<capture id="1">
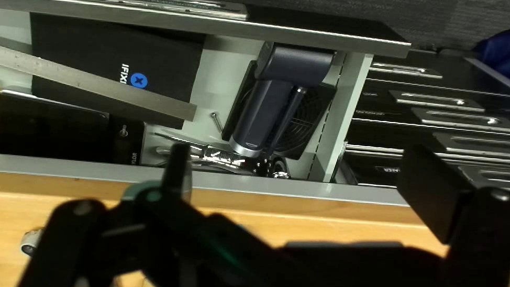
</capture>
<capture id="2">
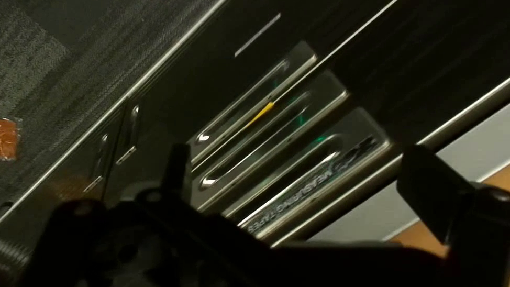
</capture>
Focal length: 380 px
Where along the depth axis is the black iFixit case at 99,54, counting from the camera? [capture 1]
about 48.6 cm
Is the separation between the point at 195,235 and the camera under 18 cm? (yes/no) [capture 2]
yes
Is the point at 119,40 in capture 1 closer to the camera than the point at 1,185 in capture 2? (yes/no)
yes
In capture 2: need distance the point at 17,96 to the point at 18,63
about 10.7 cm
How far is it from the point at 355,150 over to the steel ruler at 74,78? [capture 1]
about 44.6 cm
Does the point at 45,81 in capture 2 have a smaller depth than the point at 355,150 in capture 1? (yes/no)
no
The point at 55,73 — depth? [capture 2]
about 114.6 cm
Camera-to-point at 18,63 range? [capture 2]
about 111.6 cm
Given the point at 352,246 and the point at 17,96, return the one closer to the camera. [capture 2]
the point at 352,246
